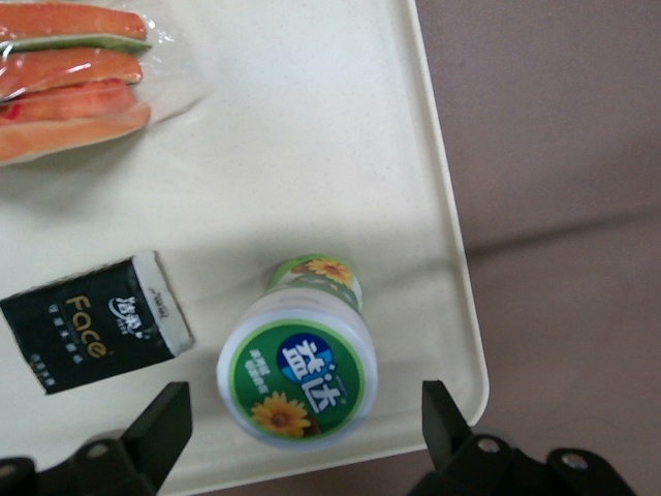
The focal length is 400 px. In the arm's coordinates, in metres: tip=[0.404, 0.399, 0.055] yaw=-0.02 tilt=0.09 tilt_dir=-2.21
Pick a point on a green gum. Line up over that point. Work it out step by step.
Green gum: at (297, 374)
Where the gripper would land: (310, 385)
Offset right in the picture: about -0.001 m
Offset up in the picture: about 0.016 m
Picture right, in the arm's axes = (cos(yaw), sin(yaw)) = (cos(-0.02), sin(-0.02)) = (1.000, -0.020)
Picture up, in the arm's axes = (-sin(yaw), cos(yaw)) = (0.020, 1.000)
Move = offset right * picture right + offset up * picture up = -0.001 * (1.000, -0.020) + 0.016 * (0.020, 1.000) = (-0.001, 0.016) m
New position = tip + move = (0.404, 0.399) + (-0.001, 0.016) = (0.403, 0.415) m
Length of the move = sqrt((-0.001)^2 + 0.016^2) = 0.016 m
Already lined up (within 0.02 m)? 0.016 < 0.02, so yes
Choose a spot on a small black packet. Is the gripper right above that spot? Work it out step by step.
Small black packet: at (95, 335)
Where the gripper would land: (310, 385)
Offset right in the picture: about -0.107 m
Offset up in the picture: about 0.007 m
Picture right, in the arm's axes = (cos(yaw), sin(yaw)) = (cos(-0.02), sin(-0.02)) = (1.000, -0.020)
Picture up, in the arm's axes = (-sin(yaw), cos(yaw)) = (0.020, 1.000)
Move = offset right * picture right + offset up * picture up = -0.107 * (1.000, -0.020) + 0.007 * (0.020, 1.000) = (-0.107, 0.009) m
New position = tip + move = (0.404, 0.399) + (-0.107, 0.009) = (0.297, 0.408) m
Length of the move = sqrt((-0.107)^2 + 0.009^2) = 0.107 m
Lined up (within 0.02 m)? 0.107 >= 0.02, so no
